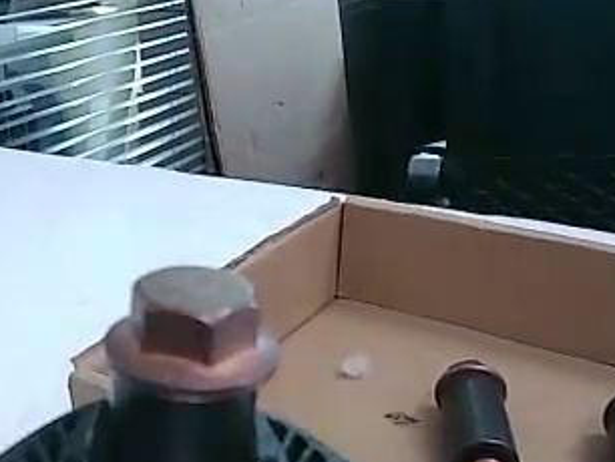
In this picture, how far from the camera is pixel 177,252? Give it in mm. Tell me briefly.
452 mm or so.
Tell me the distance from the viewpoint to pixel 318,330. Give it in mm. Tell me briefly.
The depth is 358 mm.
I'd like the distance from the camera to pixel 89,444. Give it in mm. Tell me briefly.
Roughly 117 mm.
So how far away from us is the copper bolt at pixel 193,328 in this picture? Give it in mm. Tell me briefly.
The camera is 114 mm from the copper bolt at pixel 193,328.
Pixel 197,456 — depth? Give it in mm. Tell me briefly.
It's 117 mm away.
